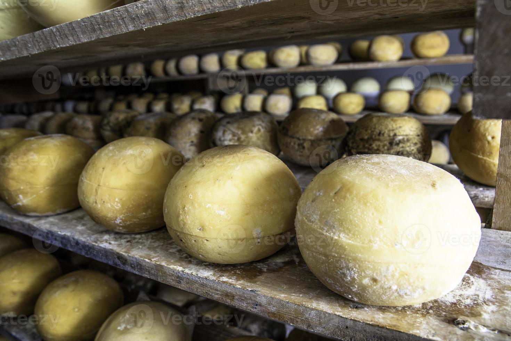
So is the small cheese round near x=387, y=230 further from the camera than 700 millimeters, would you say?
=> Nope
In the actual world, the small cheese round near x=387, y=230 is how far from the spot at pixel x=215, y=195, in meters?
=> 0.161 meters
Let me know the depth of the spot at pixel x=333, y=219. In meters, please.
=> 0.416 meters
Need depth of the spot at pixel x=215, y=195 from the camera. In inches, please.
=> 17.9 inches
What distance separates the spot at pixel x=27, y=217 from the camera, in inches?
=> 22.5 inches
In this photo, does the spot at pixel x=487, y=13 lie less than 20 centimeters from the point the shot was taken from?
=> Nope
